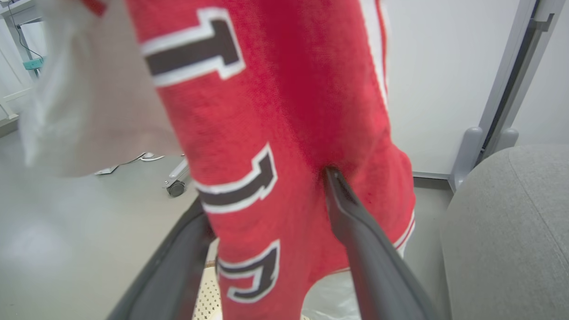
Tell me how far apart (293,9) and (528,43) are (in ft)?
2.256

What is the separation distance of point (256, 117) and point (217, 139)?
1.5 cm

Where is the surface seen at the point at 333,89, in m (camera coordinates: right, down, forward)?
(0.018, -0.026, 0.085)

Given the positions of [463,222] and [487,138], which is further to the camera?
[487,138]

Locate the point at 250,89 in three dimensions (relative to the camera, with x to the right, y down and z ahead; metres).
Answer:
(-0.011, -0.022, 0.070)

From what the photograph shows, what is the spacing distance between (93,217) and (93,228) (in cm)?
6.5

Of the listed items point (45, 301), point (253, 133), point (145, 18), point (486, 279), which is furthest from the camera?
point (45, 301)

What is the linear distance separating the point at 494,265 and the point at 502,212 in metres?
0.071

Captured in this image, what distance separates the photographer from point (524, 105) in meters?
0.532

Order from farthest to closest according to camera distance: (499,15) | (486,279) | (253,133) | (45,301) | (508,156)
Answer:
(45,301), (499,15), (508,156), (486,279), (253,133)

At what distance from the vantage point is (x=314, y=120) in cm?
9.1

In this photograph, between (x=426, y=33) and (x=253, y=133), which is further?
(x=426, y=33)

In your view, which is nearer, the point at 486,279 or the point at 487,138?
the point at 486,279

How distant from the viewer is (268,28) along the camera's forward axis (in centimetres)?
7.1

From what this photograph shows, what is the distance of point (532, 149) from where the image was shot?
1.140 ft

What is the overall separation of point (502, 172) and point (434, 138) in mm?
327

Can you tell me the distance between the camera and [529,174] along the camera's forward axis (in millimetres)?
305

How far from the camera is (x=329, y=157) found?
101 mm

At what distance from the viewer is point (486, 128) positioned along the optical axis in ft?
1.937

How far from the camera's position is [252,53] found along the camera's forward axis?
7.0 cm

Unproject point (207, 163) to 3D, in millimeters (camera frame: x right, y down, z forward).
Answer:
(-22, 1, 65)

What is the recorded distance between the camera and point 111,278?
24.16 inches

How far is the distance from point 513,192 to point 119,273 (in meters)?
0.893
